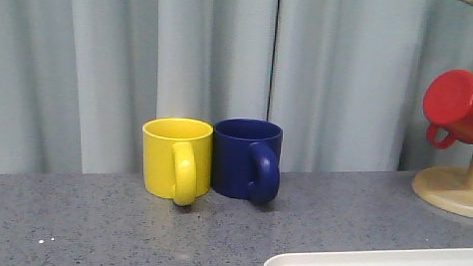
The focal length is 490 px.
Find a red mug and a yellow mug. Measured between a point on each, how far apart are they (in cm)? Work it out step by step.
Red mug: at (469, 107), depth ≈ 53.1 cm
Yellow mug: at (177, 142), depth ≈ 57.5 cm
Offset in the image plane ≈ 32.0 cm
Depth offset = 57.5 − 53.1 = 4.4 cm
Straight-line distance = √(offset in the image plane² + depth offset²) = √(32.0² + 4.4²) = 32.3 cm
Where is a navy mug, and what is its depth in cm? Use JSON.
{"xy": [246, 149], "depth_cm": 58.3}
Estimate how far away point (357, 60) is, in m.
0.65
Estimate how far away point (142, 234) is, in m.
0.53
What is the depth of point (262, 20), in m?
0.61
